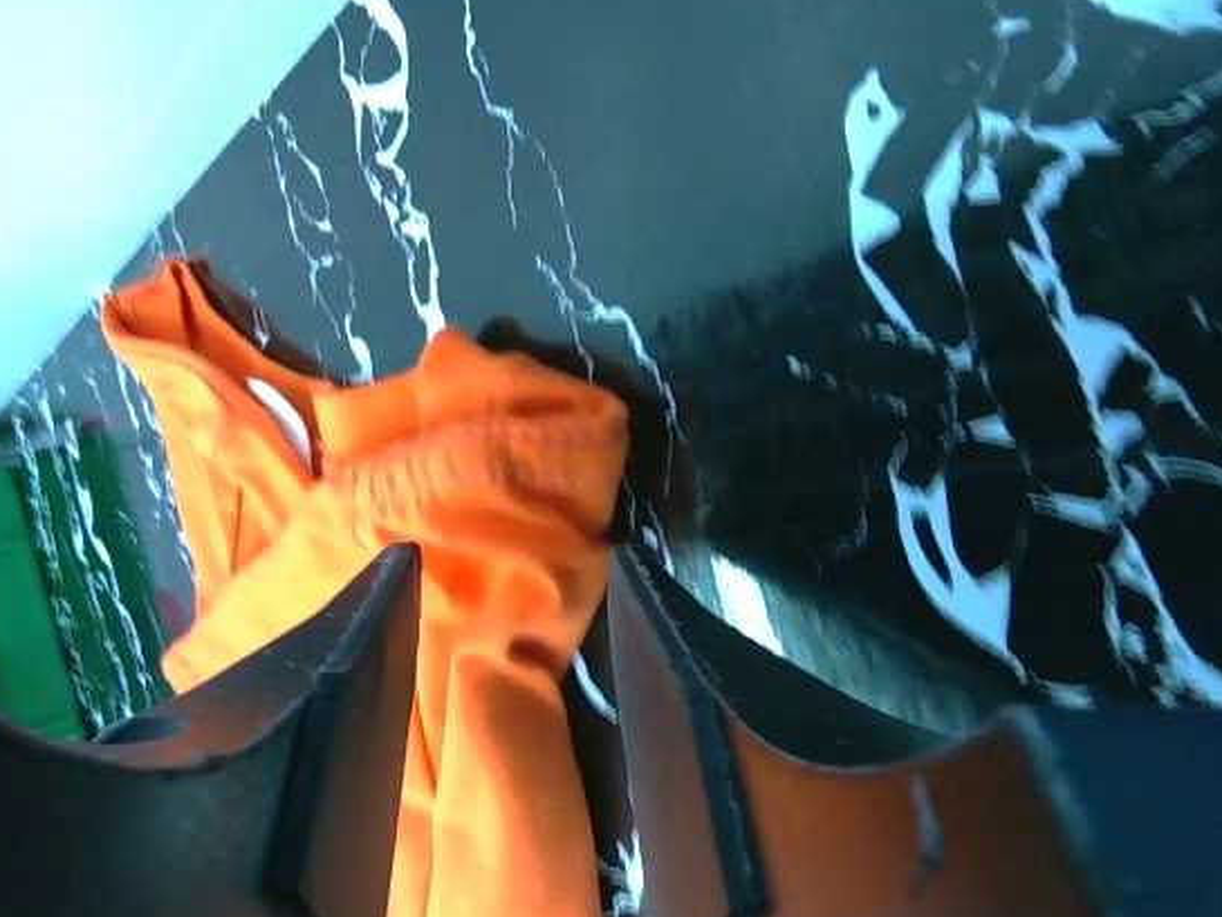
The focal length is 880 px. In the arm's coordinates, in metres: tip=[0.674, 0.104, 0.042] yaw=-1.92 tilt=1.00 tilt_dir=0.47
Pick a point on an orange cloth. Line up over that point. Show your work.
Orange cloth: pixel (480, 456)
Going straight down, the gripper lands at: (568, 544)
Gap right in the picture ≈ -0.014 m
Gap up in the picture ≈ 0.015 m
Picture right, in the arm's axes = (cos(yaw), sin(yaw)) = (cos(-1.92), sin(-1.92)) = (-0.342, -0.940)
Picture up, in the arm's axes = (-sin(yaw), cos(yaw)) = (0.940, -0.342)
Move = gap right × picture right + gap up × picture up = -0.014 × (-0.342, -0.940) + 0.015 × (0.940, -0.342) = (0.019, 0.008) m
Goal = tip + move = (0.674, 0.104) + (0.019, 0.008) = (0.693, 0.112) m
Distance to move = √(0.019² + 0.008²) = 0.021 m
Already lined up (within 0.02 m)? 0.021 ≥ 0.02, so no
